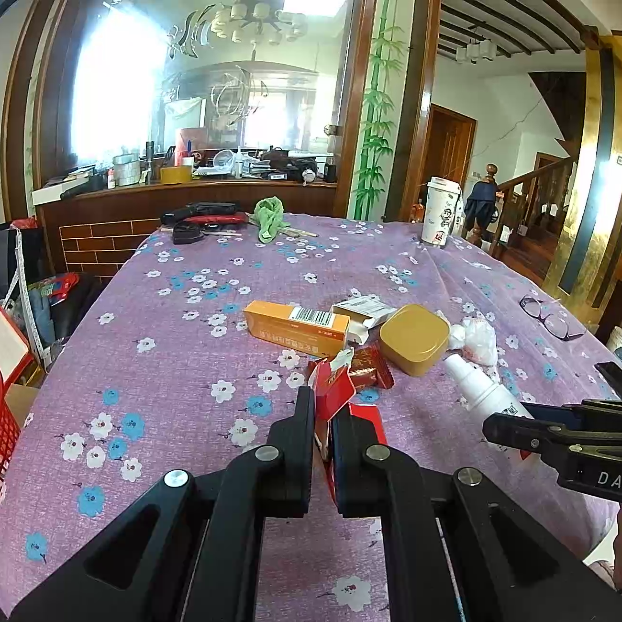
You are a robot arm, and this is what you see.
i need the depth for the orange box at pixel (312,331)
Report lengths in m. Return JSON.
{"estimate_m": 0.282}

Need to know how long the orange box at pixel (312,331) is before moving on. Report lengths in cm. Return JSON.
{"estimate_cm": 10.4}

